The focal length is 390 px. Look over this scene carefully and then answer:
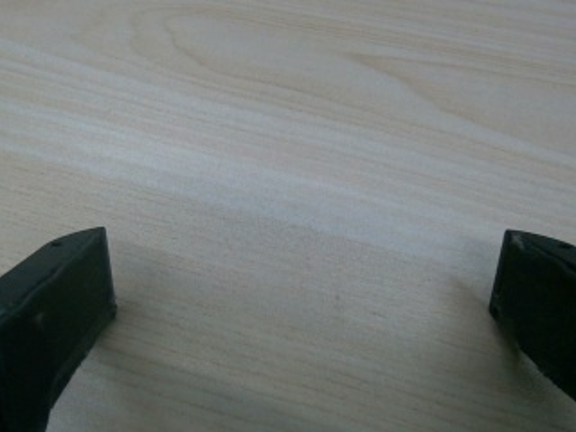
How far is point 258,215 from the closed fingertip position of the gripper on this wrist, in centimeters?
1.4

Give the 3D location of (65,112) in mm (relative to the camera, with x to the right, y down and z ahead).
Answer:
(-71, -33, 120)

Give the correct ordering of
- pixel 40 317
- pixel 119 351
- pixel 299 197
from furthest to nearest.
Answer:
pixel 299 197
pixel 119 351
pixel 40 317

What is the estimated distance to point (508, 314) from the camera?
0.274ft

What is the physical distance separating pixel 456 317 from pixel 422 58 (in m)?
0.088

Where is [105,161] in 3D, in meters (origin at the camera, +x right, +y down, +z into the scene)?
(-0.054, -0.016, 0.112)

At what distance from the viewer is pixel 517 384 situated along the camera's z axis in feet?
0.300

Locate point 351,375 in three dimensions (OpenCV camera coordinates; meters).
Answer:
(0.014, 0.036, 0.090)

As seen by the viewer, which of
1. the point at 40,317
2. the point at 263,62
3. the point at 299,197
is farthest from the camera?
the point at 263,62

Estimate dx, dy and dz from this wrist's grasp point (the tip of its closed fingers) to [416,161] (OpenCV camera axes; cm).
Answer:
(3.5, -2.3, 0.5)

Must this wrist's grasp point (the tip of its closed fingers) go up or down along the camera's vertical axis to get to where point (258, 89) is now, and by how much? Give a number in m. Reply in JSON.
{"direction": "up", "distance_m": 0.048}

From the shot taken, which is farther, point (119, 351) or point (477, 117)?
point (477, 117)

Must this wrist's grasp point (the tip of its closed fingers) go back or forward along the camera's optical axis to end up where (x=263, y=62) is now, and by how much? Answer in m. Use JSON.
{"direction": "forward", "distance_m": 0.021}

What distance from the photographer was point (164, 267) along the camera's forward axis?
0.326ft

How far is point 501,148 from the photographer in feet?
0.396

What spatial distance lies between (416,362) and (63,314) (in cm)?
7.5

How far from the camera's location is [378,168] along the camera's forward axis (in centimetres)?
11.6

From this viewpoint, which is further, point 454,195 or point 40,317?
point 454,195

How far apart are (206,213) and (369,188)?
0.153 feet

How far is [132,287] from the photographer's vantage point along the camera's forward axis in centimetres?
9.6

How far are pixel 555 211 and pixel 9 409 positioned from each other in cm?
13.0

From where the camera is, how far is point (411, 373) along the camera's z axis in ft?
0.299

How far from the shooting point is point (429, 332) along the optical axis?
0.096 m

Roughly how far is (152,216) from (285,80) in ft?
0.207

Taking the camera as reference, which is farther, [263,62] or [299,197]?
[263,62]

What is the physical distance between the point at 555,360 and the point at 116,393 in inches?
3.49

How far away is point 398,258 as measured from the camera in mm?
104
